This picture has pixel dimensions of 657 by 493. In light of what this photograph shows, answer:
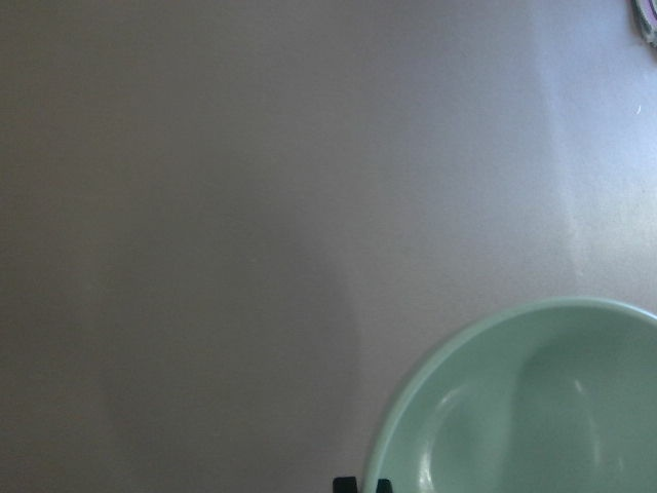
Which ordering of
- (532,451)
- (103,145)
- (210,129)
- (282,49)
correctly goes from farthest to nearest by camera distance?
(282,49)
(210,129)
(103,145)
(532,451)

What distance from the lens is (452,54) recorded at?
328 millimetres

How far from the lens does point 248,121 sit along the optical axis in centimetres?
25.5

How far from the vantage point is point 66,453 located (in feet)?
0.642

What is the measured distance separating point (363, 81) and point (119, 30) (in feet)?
0.451

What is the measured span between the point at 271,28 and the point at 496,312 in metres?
0.222

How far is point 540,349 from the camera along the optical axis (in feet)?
0.652

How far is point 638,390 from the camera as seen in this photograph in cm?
19.3

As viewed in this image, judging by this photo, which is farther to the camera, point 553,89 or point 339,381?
point 553,89

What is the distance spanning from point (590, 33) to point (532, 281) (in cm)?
23.3

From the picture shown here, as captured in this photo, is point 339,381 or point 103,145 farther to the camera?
point 339,381

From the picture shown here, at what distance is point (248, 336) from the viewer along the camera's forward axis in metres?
0.237

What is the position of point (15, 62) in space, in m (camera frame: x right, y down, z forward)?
(-0.139, -0.083, 0.211)

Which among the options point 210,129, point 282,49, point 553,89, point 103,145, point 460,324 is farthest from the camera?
point 553,89

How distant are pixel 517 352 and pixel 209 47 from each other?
0.213m

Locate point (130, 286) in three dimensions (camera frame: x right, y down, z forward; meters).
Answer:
(-0.090, 0.017, 0.217)

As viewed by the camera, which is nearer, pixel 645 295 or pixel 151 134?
pixel 151 134

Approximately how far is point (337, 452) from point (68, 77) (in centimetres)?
22.4

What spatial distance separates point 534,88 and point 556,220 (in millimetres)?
101

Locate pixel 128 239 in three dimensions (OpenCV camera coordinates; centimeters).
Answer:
(-9.2, -0.4, 22.0)

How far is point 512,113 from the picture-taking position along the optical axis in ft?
1.129

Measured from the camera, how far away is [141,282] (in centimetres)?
21.9

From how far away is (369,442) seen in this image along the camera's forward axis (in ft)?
0.837
